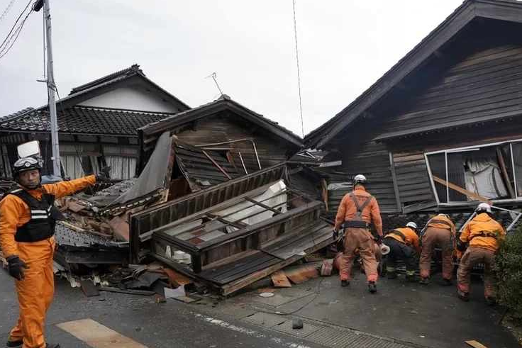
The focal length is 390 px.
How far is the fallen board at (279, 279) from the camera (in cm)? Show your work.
Endpoints: (271, 280), (289, 280)
Real size ≈ 29.6 cm
Apparent size = 289 − 271 = 18 px
Depth = focal length × real size ÷ apparent size = 390 × 29.6 ÷ 18 = 641.3 cm
